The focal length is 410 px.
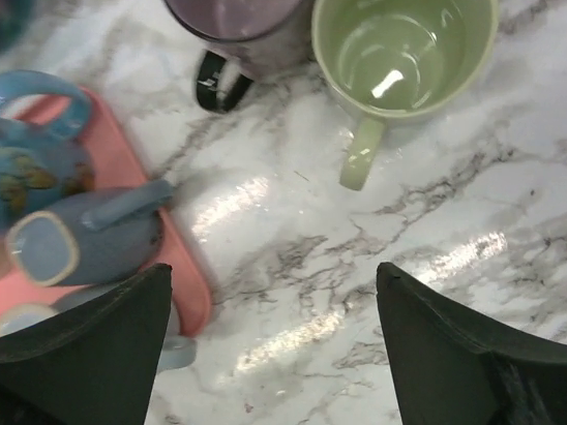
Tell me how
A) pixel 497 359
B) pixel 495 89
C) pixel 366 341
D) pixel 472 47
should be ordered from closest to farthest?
pixel 497 359, pixel 472 47, pixel 495 89, pixel 366 341

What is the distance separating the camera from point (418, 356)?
0.10 metres

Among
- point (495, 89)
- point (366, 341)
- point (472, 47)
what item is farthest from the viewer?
point (366, 341)

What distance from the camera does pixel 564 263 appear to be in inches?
10.75

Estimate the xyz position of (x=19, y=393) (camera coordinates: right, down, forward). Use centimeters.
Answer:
(-4.3, 3.0, 6.6)

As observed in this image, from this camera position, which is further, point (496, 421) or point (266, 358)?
point (266, 358)

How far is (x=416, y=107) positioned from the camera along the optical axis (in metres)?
0.28

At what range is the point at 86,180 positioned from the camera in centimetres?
31.6

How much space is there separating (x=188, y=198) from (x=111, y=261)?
3.05 inches

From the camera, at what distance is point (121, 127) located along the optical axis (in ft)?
1.05

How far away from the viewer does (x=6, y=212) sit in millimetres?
247

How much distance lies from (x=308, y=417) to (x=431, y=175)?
0.21 meters

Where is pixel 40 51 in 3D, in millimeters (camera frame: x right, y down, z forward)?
(-194, -129, 326)

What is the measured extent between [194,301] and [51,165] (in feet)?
0.46

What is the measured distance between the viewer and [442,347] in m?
0.08

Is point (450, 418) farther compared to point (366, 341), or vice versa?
point (366, 341)

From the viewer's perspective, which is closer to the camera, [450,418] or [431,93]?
[450,418]

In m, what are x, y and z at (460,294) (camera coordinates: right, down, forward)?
(0.127, 0.059, 0.287)

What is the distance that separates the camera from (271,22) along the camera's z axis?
0.958 ft

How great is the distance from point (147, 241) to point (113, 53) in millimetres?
149

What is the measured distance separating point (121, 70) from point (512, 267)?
324mm

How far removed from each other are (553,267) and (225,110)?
9.69 inches

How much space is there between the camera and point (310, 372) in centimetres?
31.3
